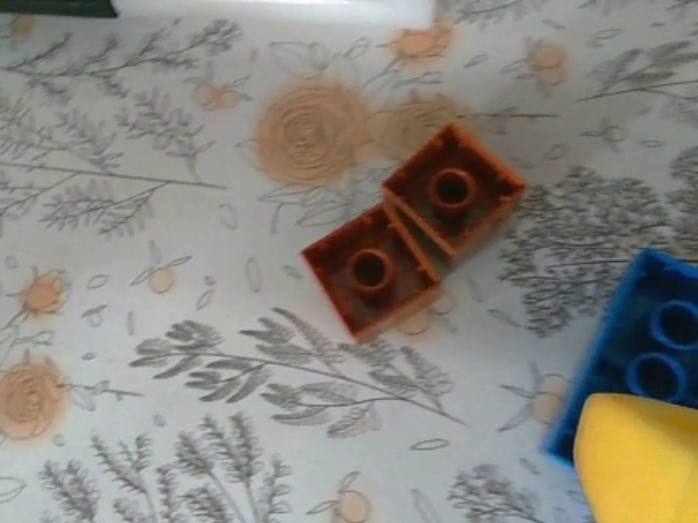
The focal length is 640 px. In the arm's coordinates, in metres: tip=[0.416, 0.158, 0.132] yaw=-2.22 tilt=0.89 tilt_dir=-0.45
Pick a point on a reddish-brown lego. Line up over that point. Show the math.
Reddish-brown lego: at (370, 264)
Where the gripper would land: (354, 455)
Gap right in the image ~ 0.011 m
Gap up in the image ~ 0.053 m
Image right, in the arm's axes = (cos(yaw), sin(yaw)) = (cos(-2.22), sin(-2.22)) = (-0.605, -0.797)
Image up, in the arm's axes = (-sin(yaw), cos(yaw)) = (0.797, -0.605)
Move = gap right * image right + gap up * image up = 0.011 * (-0.605, -0.797) + 0.053 * (0.797, -0.605) = (0.036, -0.041) m
New position = tip + move = (0.416, 0.158) + (0.036, -0.041) = (0.452, 0.117) m
Length of the move = sqrt(0.036**2 + (-0.041)**2) = 0.055 m
Already lined up (within 0.02 m)? 0.055 >= 0.02, so no
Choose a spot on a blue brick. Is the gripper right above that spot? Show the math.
Blue brick: at (679, 329)
Where the gripper would land: (354, 455)
Gap right in the image ~ 0.093 m
Gap up in the image ~ 0.028 m
Image right, in the arm's axes = (cos(yaw), sin(yaw)) = (cos(-2.22), sin(-2.22)) = (-0.605, -0.797)
Image up, in the arm's axes = (-sin(yaw), cos(yaw)) = (0.797, -0.605)
Move = gap right * image right + gap up * image up = 0.093 * (-0.605, -0.797) + 0.028 * (0.797, -0.605) = (-0.034, -0.091) m
New position = tip + move = (0.416, 0.158) + (-0.034, -0.091) = (0.382, 0.067) m
Length of the move = sqrt((-0.034)**2 + (-0.091)**2) = 0.097 m
Lined up (within 0.02 m)? 0.097 >= 0.02, so no
